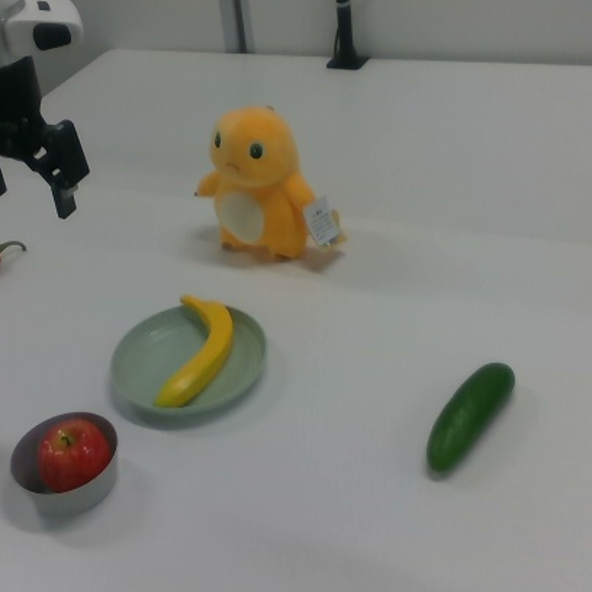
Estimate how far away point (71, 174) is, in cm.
83.1
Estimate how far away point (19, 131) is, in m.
0.83
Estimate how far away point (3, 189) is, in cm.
92.6
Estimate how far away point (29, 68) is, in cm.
80.3
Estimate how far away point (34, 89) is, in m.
0.81
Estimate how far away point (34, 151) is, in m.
0.84
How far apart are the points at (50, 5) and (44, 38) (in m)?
0.04
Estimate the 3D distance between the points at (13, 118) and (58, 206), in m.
0.10
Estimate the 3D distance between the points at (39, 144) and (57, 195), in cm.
5.1
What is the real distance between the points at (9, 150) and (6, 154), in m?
0.009
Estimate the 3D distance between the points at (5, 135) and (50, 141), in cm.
5.7
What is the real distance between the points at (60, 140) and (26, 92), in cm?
5.2
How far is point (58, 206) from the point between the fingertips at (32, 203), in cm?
5.1
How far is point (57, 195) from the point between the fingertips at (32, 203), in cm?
5.8
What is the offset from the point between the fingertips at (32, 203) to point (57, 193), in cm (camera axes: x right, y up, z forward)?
3.4, 0.8, -4.7
